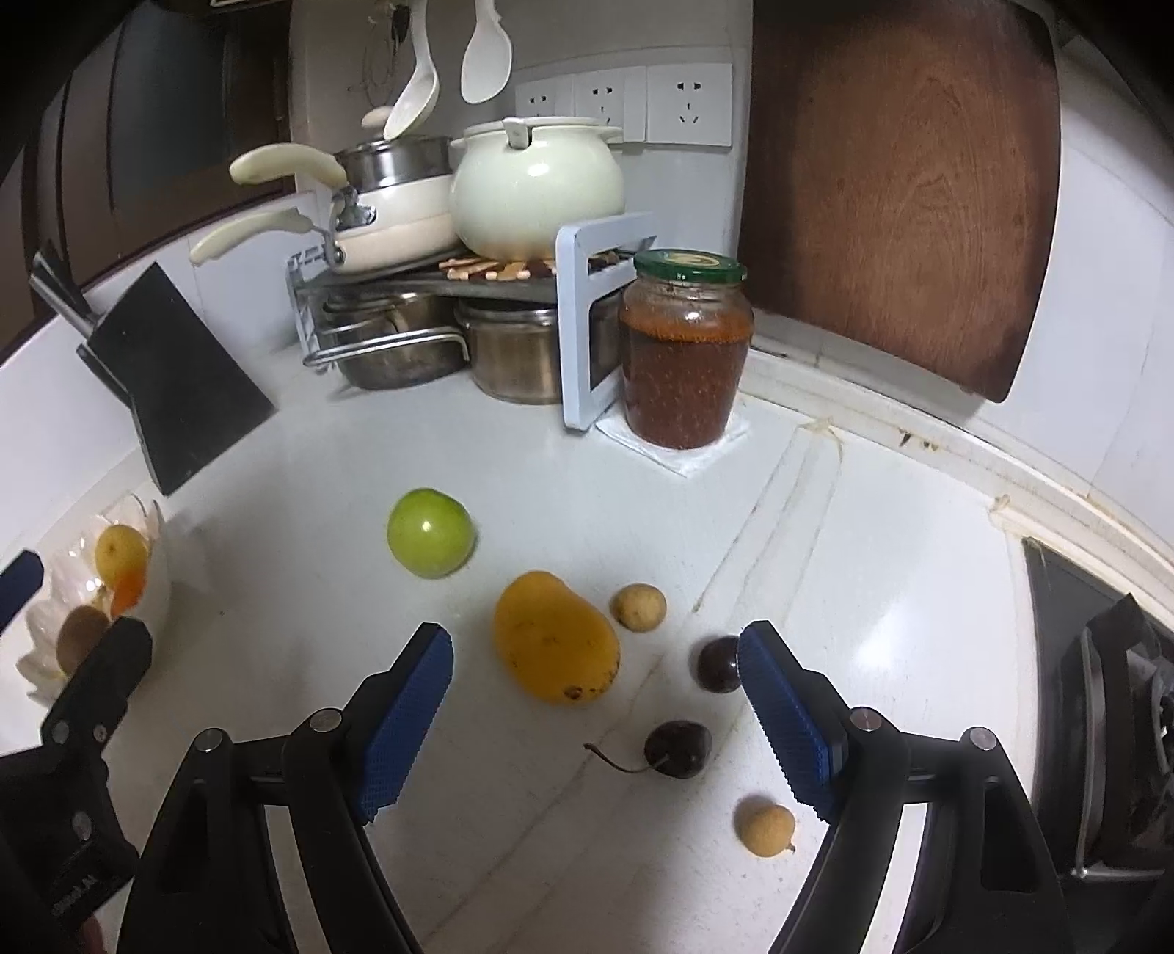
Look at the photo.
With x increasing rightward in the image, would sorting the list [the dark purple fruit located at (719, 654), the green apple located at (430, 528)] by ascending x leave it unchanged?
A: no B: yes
A
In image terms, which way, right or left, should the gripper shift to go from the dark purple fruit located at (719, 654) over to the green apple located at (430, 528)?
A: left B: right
A
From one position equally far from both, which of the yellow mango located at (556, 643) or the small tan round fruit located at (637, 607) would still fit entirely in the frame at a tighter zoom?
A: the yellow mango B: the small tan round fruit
B
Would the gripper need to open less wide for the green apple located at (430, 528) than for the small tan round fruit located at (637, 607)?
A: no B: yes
A
